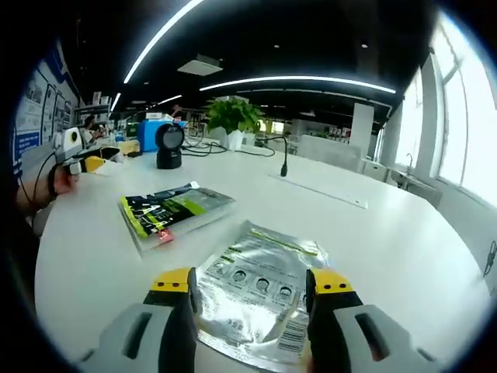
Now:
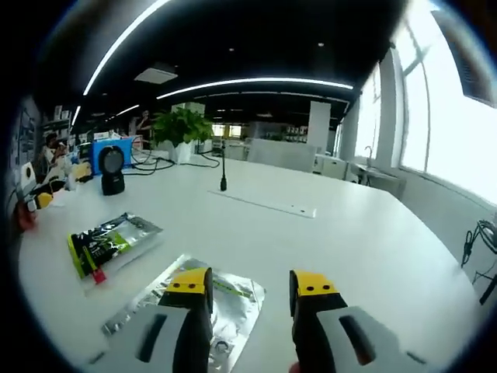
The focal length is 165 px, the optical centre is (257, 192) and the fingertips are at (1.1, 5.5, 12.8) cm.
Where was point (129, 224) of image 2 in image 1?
[197, 193]
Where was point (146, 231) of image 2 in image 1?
[218, 199]
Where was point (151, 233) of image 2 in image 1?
[223, 202]
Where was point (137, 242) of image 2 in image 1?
[210, 208]
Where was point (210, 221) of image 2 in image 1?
[278, 199]
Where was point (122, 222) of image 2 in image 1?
[188, 191]
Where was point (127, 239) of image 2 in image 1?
[199, 204]
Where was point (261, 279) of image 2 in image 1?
[324, 244]
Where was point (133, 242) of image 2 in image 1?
[206, 208]
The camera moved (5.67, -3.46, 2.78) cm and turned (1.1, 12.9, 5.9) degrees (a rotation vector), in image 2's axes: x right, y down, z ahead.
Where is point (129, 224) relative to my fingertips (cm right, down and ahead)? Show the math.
In image 1: (197, 193)
Lens distortion: too large to triangulate
Estimated depth ≈ 20.8 cm
Right of the camera ≈ -21.3 cm
Down from the camera ≈ 5.4 cm
Offset = (right, down, depth) − fingertips = (-21.3, 5.4, 20.8) − (1.1, 5.5, 12.8) = (-22.4, -0.1, 8.0) cm
Is that point where the fingertips would close? no
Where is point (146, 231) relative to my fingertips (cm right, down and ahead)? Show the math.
In image 1: (218, 199)
Lens distortion: too large to triangulate
Estimated depth ≈ 20.4 cm
Right of the camera ≈ -17.0 cm
Down from the camera ≈ 5.9 cm
Offset = (right, down, depth) − fingertips = (-17.0, 5.9, 20.4) − (1.1, 5.5, 12.8) = (-18.1, 0.4, 7.6) cm
Is that point where the fingertips would close? no
